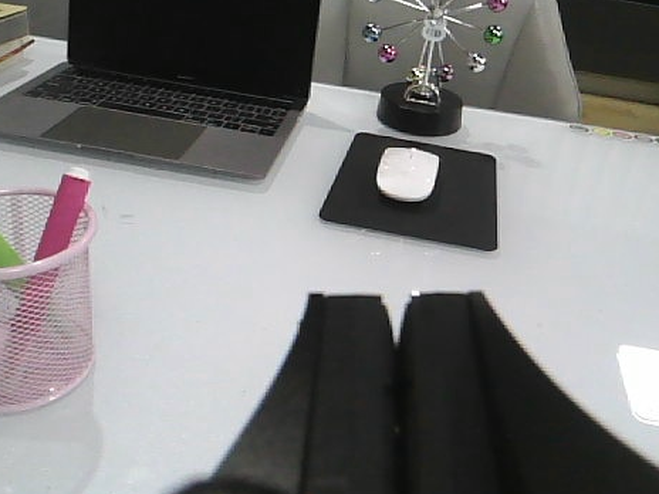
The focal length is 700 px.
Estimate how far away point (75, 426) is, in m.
0.394
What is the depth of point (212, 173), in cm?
67.2
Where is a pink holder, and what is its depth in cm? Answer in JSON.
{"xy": [14, 325], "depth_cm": 37.3}
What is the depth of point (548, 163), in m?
0.799
